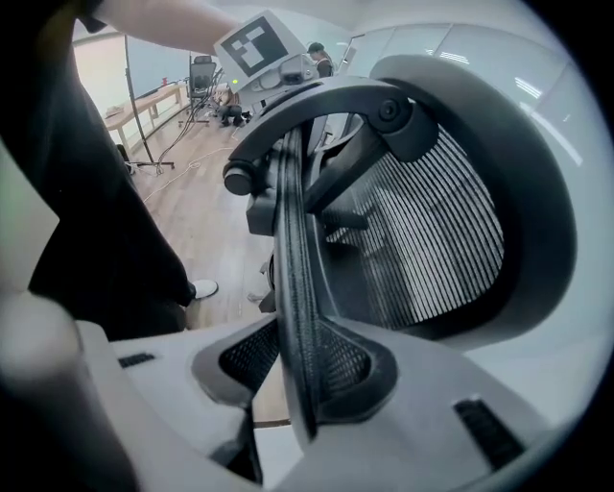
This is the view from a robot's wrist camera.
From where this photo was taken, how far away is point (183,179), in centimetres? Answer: Approx. 122.0 cm.
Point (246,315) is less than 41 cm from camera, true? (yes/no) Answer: No.
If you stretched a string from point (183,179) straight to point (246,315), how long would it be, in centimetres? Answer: Approx. 155.0 cm.
